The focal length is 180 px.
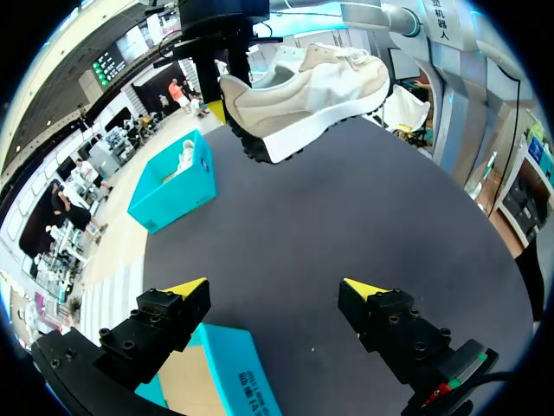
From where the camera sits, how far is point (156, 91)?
502.6 centimetres

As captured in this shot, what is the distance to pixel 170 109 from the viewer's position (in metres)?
5.890

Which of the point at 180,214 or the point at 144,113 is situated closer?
the point at 180,214

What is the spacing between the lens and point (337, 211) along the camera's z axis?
40.2 cm

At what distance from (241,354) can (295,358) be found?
0.310 feet

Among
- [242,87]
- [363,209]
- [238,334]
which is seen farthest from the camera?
[363,209]

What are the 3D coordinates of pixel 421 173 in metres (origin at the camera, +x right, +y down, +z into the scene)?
(0.407, -0.108, 0.383)

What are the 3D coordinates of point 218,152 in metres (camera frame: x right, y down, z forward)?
(-0.256, -0.272, 0.768)

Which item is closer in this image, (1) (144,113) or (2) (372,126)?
(2) (372,126)

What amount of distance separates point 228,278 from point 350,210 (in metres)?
0.313

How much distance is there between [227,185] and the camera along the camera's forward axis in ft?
1.930

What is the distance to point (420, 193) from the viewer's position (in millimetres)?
352

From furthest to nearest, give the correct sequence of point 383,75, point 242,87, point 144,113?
point 144,113
point 383,75
point 242,87

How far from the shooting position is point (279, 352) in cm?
25.6

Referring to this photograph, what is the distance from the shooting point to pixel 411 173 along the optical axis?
0.394 meters

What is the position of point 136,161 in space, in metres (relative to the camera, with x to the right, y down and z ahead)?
(-4.451, -1.626, 4.467)

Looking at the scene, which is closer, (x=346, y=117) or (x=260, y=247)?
(x=346, y=117)

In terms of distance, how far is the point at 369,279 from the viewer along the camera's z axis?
29.0cm

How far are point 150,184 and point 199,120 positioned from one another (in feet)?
15.641

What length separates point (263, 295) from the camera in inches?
13.19

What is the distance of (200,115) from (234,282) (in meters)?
5.881

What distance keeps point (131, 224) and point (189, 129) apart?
3090 mm

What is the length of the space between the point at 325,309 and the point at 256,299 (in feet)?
0.440
